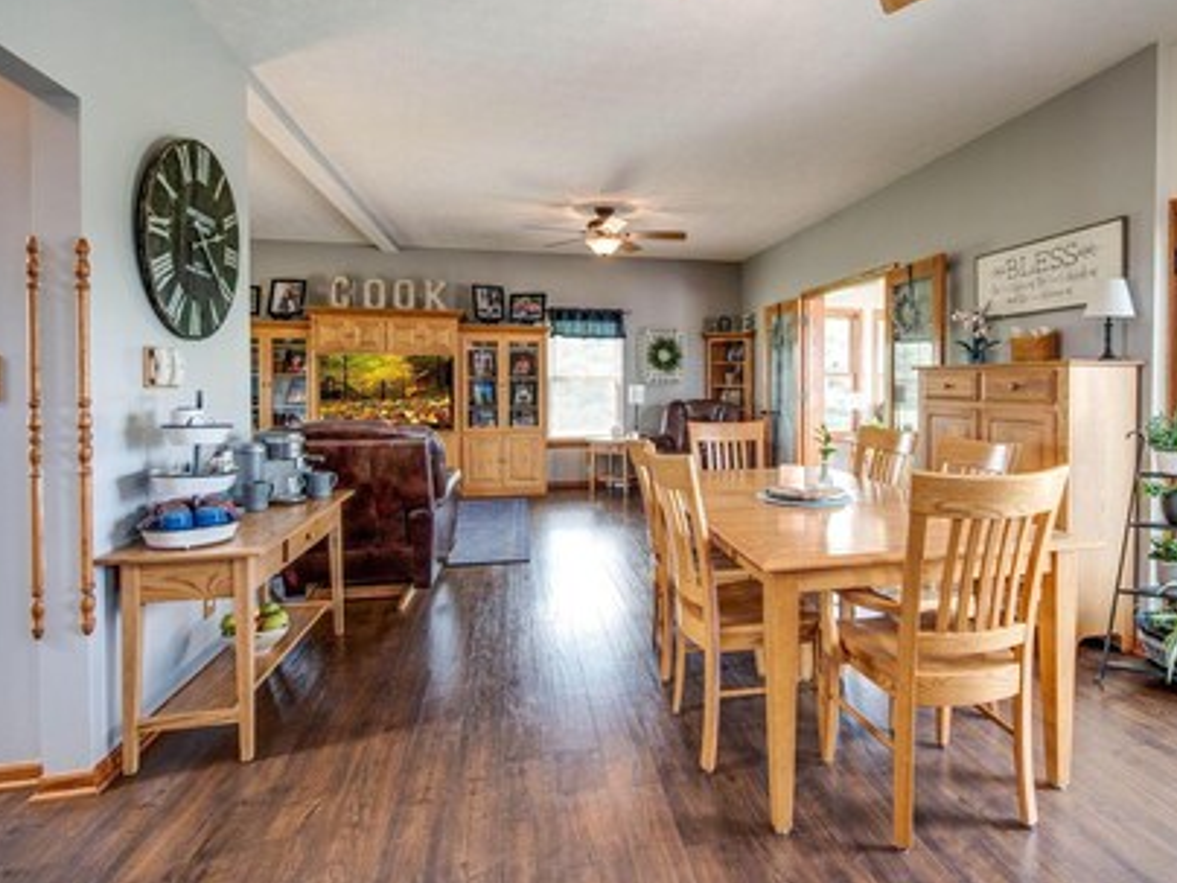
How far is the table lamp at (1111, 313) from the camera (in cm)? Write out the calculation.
Opposite edges: (1112, 276), (1112, 359)
Real size ≈ 36.8 cm
Apparent size = 359 − 276 = 83 px
Focal length ≈ 690 px
Distance from the camera = focal length × real size / apparent size = 690 × 36.8 / 83 = 305.9 cm
